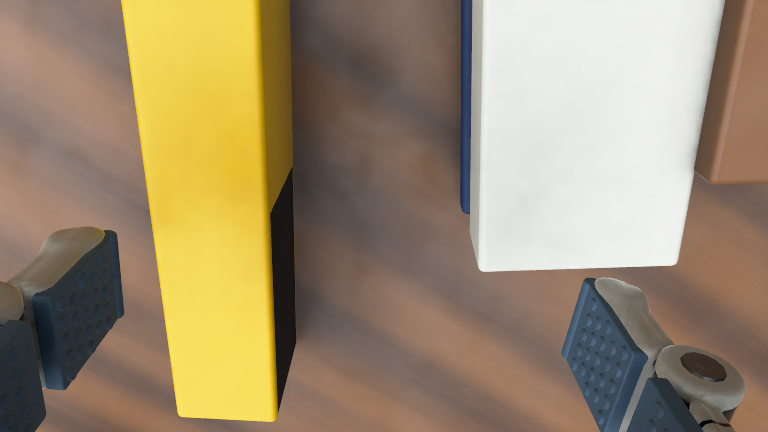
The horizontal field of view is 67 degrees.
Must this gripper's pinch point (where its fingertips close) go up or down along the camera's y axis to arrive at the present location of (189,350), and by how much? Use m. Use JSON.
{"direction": "down", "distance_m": 0.025}

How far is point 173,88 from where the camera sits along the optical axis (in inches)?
5.88

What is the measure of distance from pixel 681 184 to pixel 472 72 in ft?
0.220

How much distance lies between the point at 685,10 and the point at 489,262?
0.084m

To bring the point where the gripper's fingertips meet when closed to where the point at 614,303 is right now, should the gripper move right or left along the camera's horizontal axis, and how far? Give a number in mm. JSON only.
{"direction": "right", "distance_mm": 57}

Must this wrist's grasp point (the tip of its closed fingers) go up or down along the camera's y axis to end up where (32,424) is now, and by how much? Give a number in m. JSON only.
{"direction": "down", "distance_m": 0.019}

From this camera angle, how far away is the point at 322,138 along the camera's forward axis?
0.660 ft

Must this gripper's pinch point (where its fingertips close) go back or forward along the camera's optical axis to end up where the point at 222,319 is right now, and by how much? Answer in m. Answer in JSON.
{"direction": "forward", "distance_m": 0.041}

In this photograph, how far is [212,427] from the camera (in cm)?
26.0

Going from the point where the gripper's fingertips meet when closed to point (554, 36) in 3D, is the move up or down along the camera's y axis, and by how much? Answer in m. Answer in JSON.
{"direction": "up", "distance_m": 0.064}

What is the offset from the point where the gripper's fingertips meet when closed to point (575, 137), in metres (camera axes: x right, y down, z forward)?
(0.060, -0.040, 0.020)

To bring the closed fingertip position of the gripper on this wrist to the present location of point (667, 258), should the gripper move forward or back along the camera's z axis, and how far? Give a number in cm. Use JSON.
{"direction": "forward", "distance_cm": 3.5}

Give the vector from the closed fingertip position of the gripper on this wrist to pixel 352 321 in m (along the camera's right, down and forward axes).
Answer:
(-0.005, 0.024, 0.095)

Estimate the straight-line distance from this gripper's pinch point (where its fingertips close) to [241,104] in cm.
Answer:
5.7

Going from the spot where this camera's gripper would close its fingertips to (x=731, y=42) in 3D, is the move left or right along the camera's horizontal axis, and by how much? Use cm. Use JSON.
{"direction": "right", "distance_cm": 9.2}

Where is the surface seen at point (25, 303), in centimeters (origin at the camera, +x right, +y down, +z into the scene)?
(-6.6, 1.6, 10.8)

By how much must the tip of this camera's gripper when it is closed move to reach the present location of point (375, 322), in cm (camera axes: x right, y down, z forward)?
(0.4, 2.4, 9.5)

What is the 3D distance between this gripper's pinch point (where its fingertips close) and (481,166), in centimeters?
5.4

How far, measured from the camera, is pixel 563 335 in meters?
0.234

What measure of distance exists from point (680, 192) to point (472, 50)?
0.072 metres
